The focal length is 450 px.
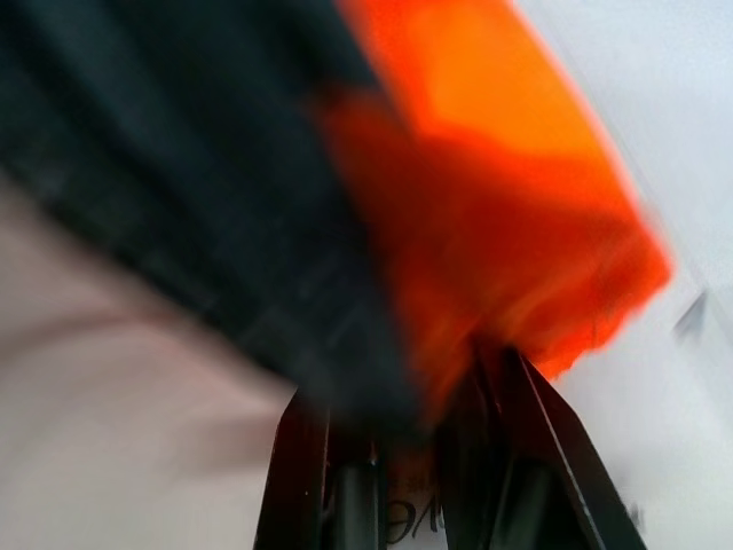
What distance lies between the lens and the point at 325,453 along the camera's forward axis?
0.205ft

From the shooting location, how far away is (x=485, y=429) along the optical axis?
70mm

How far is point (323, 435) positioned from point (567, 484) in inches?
1.32

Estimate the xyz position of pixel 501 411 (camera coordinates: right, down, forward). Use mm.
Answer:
(22, 21, 69)

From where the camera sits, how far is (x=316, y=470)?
6.1 centimetres

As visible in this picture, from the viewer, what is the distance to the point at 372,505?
0.062 meters

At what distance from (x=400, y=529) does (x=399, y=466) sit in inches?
0.51

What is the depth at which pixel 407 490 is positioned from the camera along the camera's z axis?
0.265 ft

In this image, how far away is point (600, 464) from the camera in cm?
6.1

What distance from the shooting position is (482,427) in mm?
71

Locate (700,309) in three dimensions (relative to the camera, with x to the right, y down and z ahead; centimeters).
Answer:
(14.1, 1.5, 18.4)

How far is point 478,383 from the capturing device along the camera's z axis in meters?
0.077

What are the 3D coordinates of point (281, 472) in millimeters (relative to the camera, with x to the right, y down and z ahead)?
(-11, 27, 61)

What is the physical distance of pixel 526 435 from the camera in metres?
0.064
